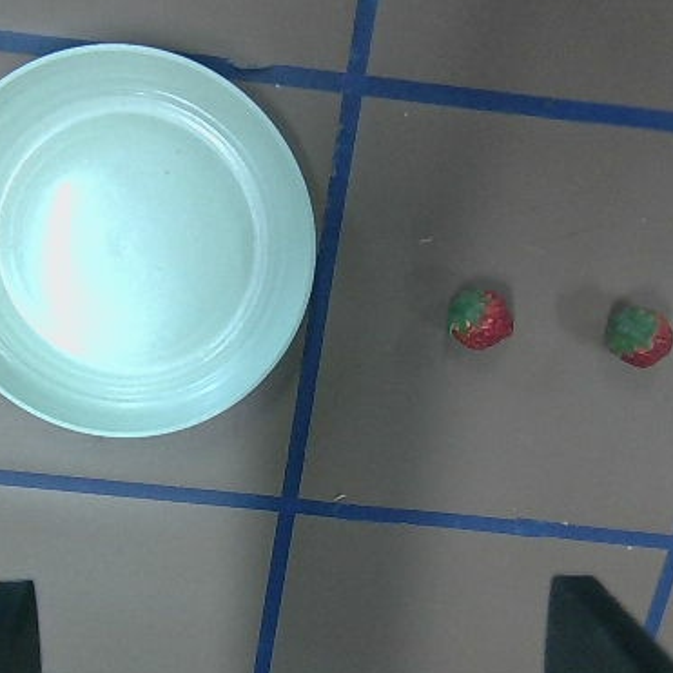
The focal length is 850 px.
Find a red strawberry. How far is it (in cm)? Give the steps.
Position in the image: (479, 318)
Opposite edges: (448, 319), (512, 319)
Size in the image = 512 - 448 = 64 px
True size ≈ 3.2 cm
Depth = focal length · true size / size in the image = 850 · 3.2 / 64 = 42.5 cm
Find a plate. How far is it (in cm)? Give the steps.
Position in the image: (120, 233)
Opposite edges: (119, 46), (119, 436)
Size in the image = 436 - 46 = 390 px
True size ≈ 19.6 cm
Depth = focal length · true size / size in the image = 850 · 19.6 / 390 = 42.7 cm
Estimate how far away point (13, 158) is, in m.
0.425
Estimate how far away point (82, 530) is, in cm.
50.5
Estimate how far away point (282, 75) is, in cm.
42.2
